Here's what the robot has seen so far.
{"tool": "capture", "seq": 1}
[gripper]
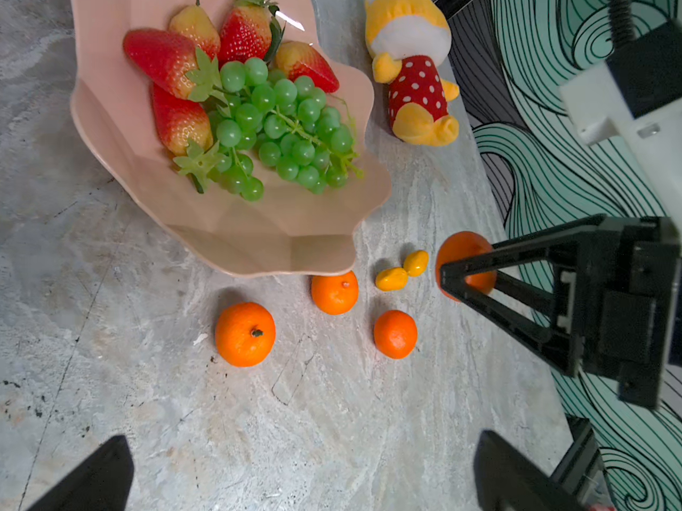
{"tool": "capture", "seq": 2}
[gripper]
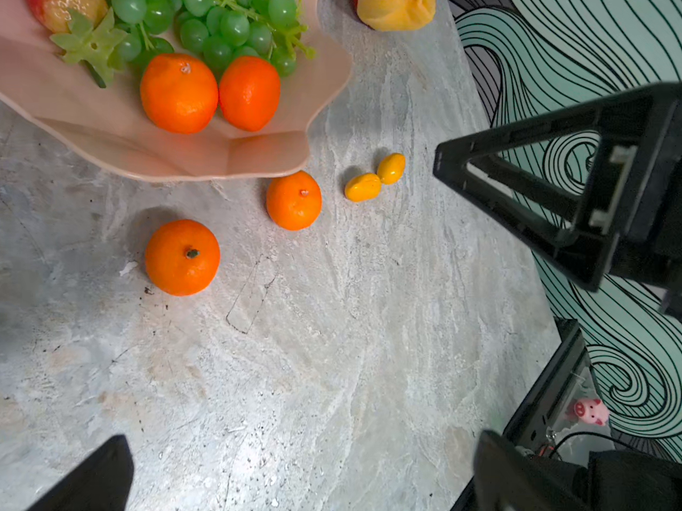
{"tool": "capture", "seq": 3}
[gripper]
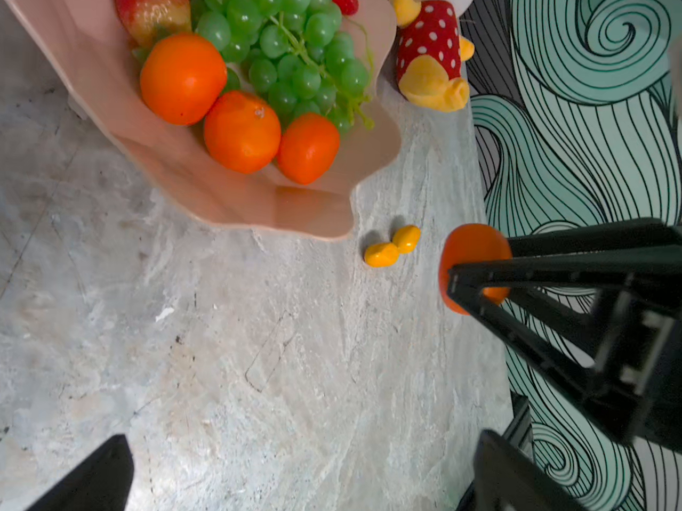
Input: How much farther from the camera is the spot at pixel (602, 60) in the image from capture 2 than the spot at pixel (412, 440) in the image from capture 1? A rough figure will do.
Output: 0.16m
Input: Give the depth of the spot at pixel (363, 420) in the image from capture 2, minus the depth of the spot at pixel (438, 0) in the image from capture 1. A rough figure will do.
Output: -0.39m
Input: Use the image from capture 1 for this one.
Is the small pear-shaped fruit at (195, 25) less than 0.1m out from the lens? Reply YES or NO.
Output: NO
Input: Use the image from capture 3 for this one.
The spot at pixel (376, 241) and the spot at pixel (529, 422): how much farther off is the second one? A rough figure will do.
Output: 0.31m
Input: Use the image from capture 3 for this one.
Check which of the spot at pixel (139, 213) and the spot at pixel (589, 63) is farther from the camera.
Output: the spot at pixel (589, 63)
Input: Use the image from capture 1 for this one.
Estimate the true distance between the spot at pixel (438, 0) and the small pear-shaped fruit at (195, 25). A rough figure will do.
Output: 0.61m
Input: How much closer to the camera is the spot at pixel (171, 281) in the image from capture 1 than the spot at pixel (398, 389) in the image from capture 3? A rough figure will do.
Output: 0.13m
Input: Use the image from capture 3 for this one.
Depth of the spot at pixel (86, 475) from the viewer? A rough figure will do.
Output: 0.07m
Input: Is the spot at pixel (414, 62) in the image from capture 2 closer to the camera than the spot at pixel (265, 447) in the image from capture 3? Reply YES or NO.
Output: NO
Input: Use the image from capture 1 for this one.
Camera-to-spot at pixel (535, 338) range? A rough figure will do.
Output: 0.20m
